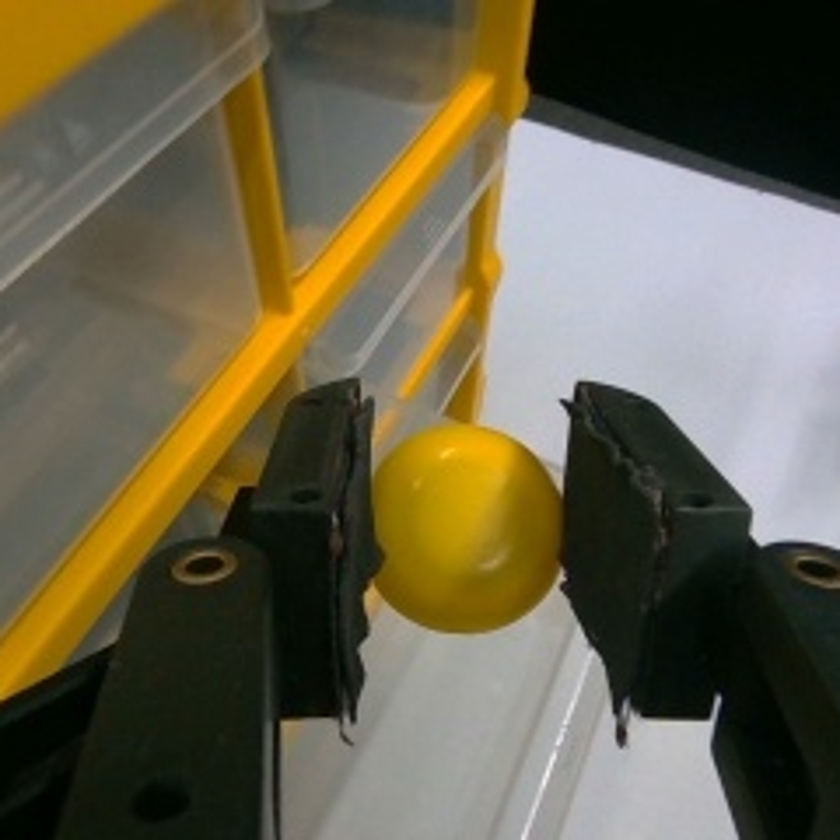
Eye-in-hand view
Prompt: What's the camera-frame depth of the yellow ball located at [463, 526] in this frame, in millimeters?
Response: ~86 mm

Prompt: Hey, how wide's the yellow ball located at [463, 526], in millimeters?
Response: ~22 mm

